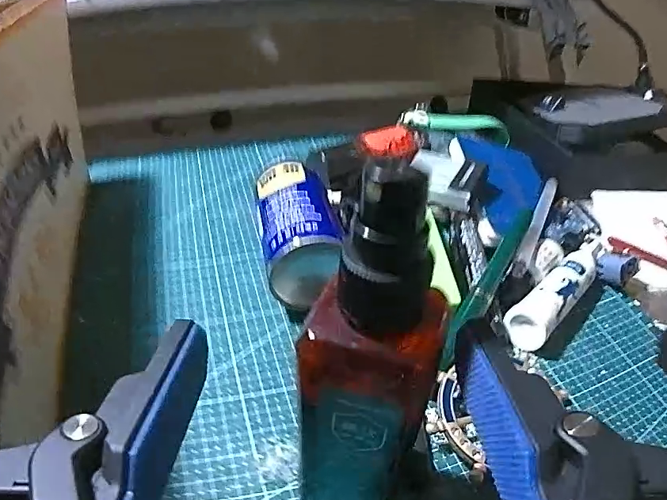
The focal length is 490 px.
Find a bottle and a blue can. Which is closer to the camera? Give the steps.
Bottle: at (371, 340), depth ≈ 10.7 cm
Blue can: at (300, 233), depth ≈ 23.2 cm
Compare the depths: 10.7 < 23.2
Answer: bottle
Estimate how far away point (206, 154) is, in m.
0.396
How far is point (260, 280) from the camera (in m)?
0.270
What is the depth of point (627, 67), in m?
0.682
